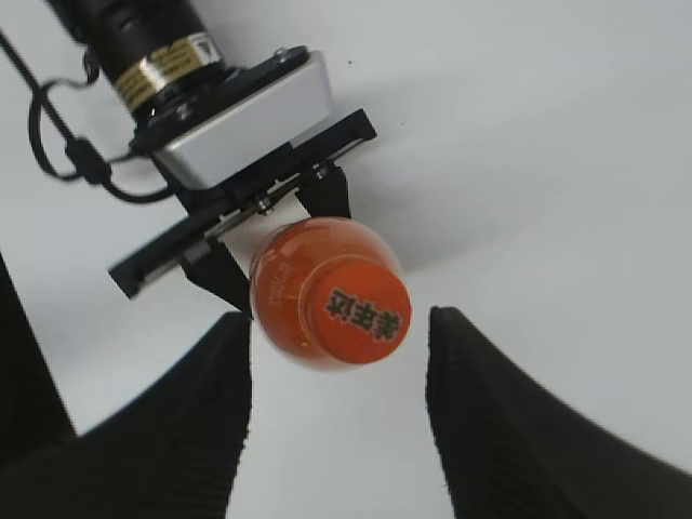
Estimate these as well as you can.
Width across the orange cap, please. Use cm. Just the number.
3.0
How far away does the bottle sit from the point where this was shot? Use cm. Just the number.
14.7
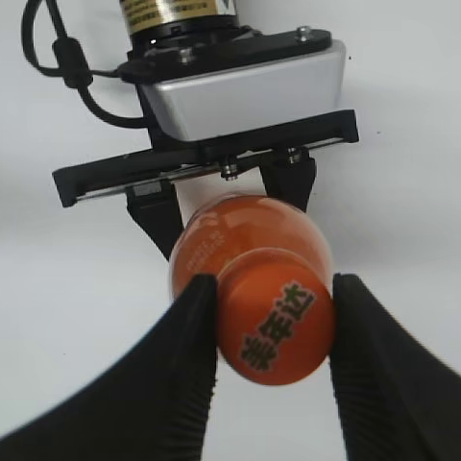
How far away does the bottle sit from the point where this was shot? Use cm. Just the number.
11.4
